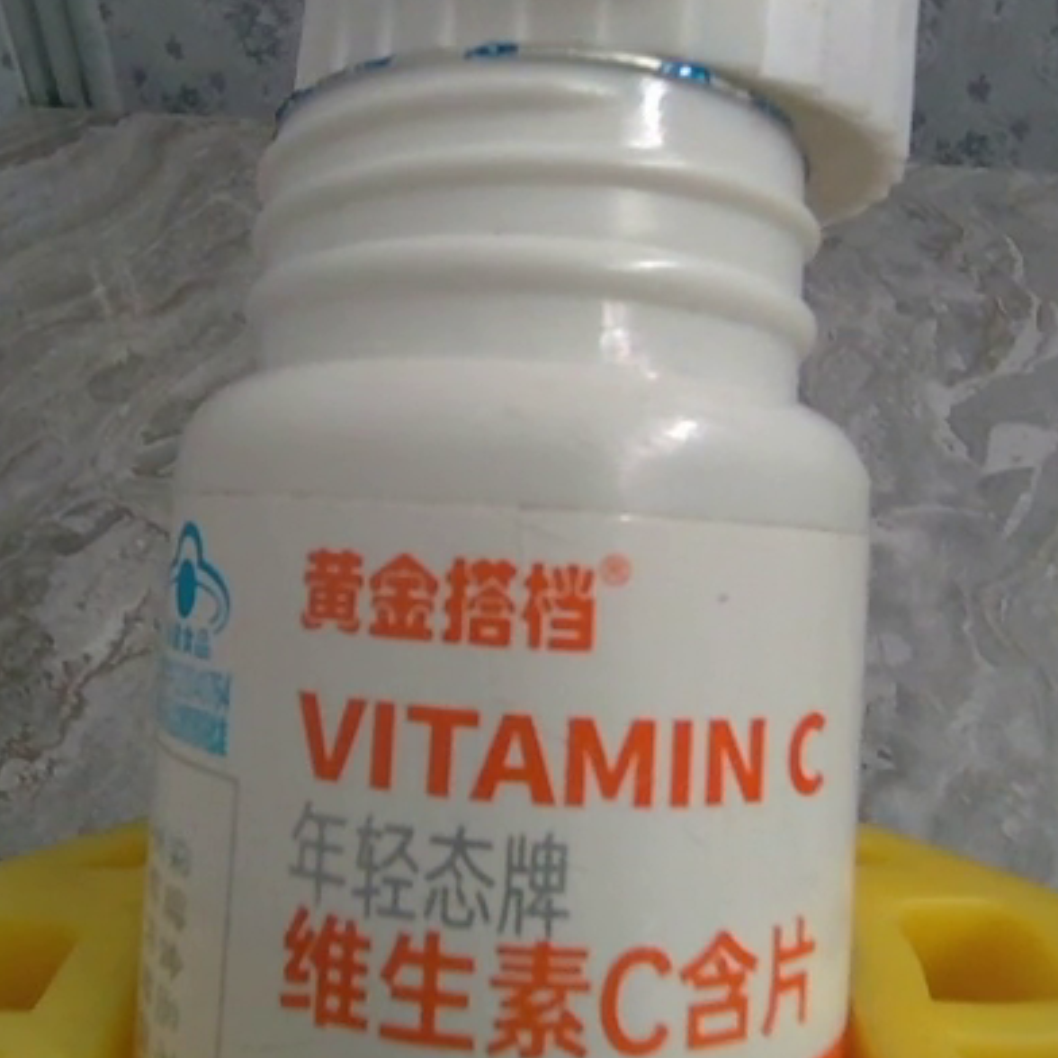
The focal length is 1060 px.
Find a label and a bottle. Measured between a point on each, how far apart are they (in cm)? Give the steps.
Label: at (503, 824), depth ≈ 4.8 cm
Bottle: at (514, 627), depth ≈ 4.9 cm
Offset in the image plane ≈ 0.9 cm
Depth offset = 4.9 - 4.8 = 0.1 cm
Total distance = sqrt(offset in the image plane^2 + depth offset^2) = sqrt(0.9^2 + 0.1^2) = 0.9 cm
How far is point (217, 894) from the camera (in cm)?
5.2
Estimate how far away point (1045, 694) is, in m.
0.266
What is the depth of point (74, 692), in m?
0.276
